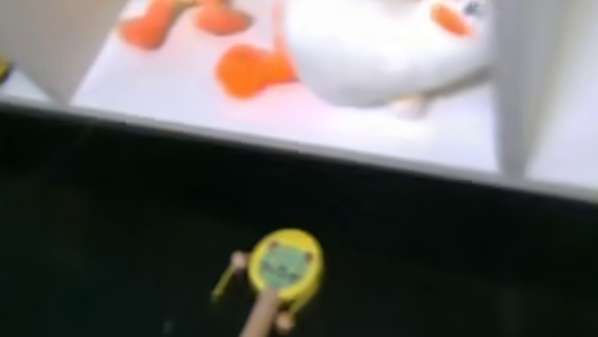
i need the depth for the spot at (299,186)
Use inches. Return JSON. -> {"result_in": 17.6}
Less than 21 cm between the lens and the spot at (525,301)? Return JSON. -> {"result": false}
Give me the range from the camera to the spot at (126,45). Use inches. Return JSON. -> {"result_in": 17.5}
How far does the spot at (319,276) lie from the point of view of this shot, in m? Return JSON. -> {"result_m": 0.396}
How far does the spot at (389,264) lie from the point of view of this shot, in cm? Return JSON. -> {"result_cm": 39.1}
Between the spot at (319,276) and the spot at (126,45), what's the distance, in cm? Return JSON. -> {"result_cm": 21.5}
